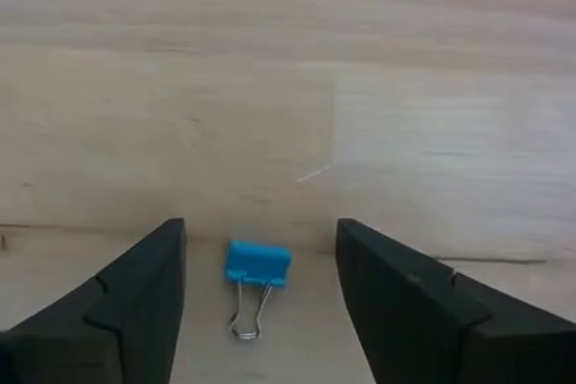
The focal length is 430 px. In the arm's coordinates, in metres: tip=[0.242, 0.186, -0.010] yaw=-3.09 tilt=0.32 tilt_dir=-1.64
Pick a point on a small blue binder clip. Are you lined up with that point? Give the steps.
Small blue binder clip: at (256, 262)
Spot straight below the gripper: (272, 234)
Offset right in the image ≈ -0.004 m
Offset up in the image ≈ -0.006 m
Image right, in the arm's axes = (cos(yaw), sin(yaw)) = (cos(-3.09), sin(-3.09)) = (-0.999, -0.052)
Image up, in the arm's axes = (-sin(yaw), cos(yaw)) = (0.052, -0.999)
Move = offset right × image right + offset up × image up = -0.004 × (-0.999, -0.052) + (-0.006) × (0.052, -0.999) = (0.004, 0.006) m
Target = tip + move = (0.242, 0.186) + (0.004, 0.006) = (0.246, 0.192) m
Length of the move = √(0.004² + 0.006²) = 0.007 m
Lined up (within 0.02 m)? 0.007 < 0.02, so yes
